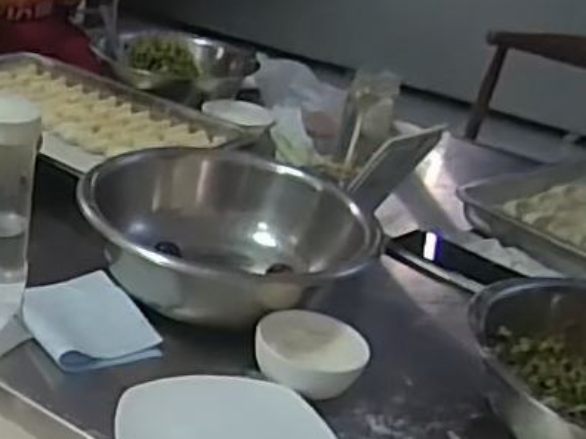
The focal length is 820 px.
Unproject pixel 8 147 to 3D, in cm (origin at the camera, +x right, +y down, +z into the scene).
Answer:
(-27.6, -7.4, 77.8)

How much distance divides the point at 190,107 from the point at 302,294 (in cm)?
68.5

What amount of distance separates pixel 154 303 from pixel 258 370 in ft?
0.420

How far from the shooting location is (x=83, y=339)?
0.757 meters

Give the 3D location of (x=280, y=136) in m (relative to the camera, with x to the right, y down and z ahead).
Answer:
(-0.029, -0.131, 1.384)

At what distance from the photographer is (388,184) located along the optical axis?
113.1 cm

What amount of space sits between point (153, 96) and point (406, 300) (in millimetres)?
609

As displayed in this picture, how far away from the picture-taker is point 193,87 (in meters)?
1.477

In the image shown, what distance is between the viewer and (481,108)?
230.4 cm

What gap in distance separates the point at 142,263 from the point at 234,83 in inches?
28.08

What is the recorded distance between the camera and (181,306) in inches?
32.51

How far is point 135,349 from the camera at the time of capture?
0.785 m

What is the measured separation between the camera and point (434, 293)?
1.068 meters

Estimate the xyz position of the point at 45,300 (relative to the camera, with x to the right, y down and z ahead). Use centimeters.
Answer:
(-25.1, 8.1, 81.4)

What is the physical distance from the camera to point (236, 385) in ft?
2.400

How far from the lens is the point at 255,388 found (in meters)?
0.735

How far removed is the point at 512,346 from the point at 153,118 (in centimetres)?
74.6

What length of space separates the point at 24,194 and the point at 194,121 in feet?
1.910
